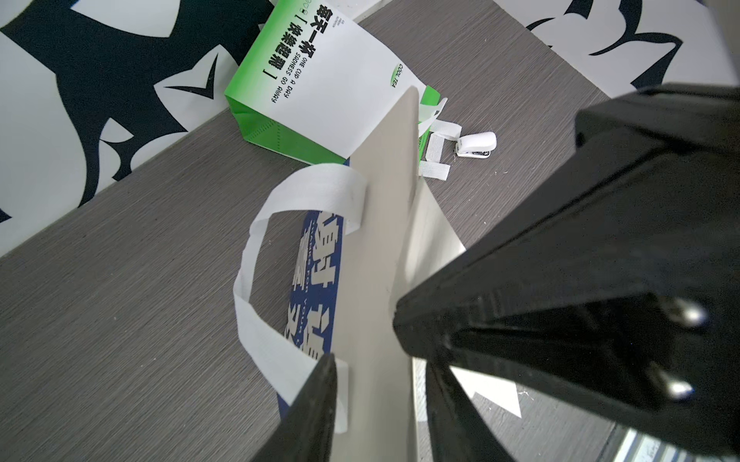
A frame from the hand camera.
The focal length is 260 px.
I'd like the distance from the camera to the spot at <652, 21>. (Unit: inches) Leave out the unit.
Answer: 17.4
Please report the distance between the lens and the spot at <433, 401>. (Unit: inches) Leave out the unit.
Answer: 3.3
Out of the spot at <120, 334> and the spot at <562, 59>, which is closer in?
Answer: spot at <120, 334>
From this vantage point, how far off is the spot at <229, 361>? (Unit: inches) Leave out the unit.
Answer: 12.7
